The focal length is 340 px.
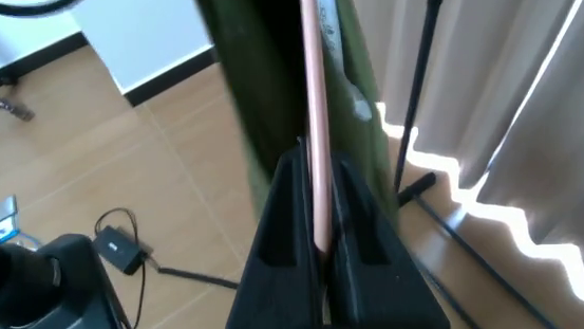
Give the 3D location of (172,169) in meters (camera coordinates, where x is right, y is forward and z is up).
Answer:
(-0.487, 1.417, -0.022)

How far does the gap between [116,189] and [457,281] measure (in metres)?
1.305

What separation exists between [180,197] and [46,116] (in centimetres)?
104.3

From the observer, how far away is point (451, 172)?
115.8 cm

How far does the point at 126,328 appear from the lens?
415 mm

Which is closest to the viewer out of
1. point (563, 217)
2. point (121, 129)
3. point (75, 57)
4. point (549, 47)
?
point (549, 47)

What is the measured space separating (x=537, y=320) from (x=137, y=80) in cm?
179.8

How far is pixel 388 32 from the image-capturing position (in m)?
1.047

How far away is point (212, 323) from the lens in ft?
3.409

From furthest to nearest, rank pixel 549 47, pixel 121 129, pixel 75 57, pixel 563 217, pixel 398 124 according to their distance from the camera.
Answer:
pixel 75 57
pixel 121 129
pixel 398 124
pixel 563 217
pixel 549 47

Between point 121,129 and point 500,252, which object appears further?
point 121,129

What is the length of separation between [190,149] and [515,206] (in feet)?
3.931

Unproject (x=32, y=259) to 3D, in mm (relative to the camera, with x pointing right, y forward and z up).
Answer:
(-310, 404, -113)

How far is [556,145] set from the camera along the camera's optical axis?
0.819m

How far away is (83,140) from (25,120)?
48.2cm

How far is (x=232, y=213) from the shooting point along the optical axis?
124.8 centimetres

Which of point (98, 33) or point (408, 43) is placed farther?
point (98, 33)

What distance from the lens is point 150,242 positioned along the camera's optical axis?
4.097 ft

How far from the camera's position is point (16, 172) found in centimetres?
161.6

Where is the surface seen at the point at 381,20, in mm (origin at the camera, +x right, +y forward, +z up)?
(269, 1029, 426)

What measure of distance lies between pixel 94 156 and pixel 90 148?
0.062 metres

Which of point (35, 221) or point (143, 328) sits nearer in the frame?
point (143, 328)

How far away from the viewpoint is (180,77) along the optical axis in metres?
1.754
